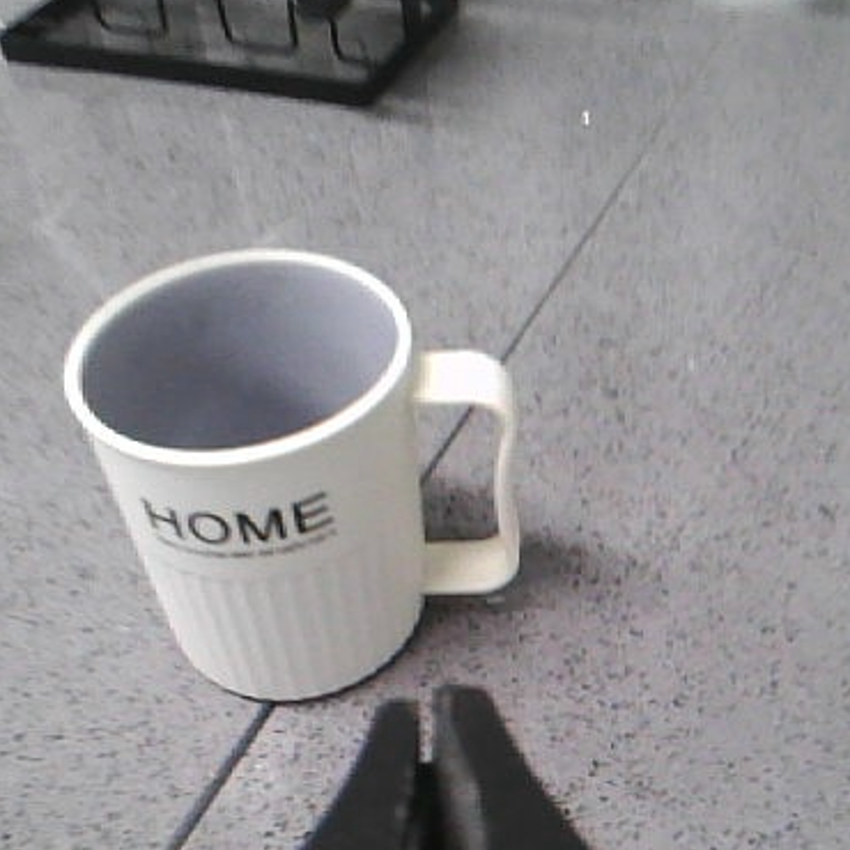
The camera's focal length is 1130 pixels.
Along the viewing direction, how far away is the cup @ column 244, row 387? 0.311 meters
Would a ruler show the cup @ column 244, row 387 as wider than 0.04 meters? True or false? true
